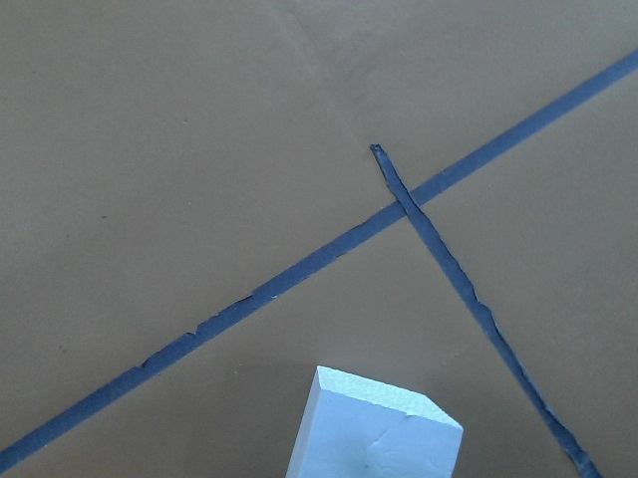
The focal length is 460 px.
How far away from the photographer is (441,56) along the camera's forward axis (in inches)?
10.06

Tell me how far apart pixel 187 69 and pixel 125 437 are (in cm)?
19.4

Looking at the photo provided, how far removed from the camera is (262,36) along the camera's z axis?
0.834 ft

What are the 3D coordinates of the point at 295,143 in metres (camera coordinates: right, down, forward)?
(-0.013, -0.053, 0.249)

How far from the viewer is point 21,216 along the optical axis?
0.240 metres

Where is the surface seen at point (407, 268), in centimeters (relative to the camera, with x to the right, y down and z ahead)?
(4.6, 1.4, 24.3)

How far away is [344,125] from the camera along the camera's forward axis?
0.250 m

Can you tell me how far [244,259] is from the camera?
0.791 feet

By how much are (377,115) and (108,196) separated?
0.149 metres

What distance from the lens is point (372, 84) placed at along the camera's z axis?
253mm

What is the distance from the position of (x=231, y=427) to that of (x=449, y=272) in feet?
0.453

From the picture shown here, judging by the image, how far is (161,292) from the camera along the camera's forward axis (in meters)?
0.238

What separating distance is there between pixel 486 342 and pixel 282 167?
0.141 meters

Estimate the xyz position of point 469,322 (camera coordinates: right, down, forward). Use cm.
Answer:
(7.8, 4.2, 24.2)

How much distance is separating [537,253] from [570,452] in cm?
10.4

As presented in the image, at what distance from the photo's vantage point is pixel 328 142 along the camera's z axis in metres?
0.249

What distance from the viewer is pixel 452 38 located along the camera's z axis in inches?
10.11

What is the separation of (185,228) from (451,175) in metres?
0.143
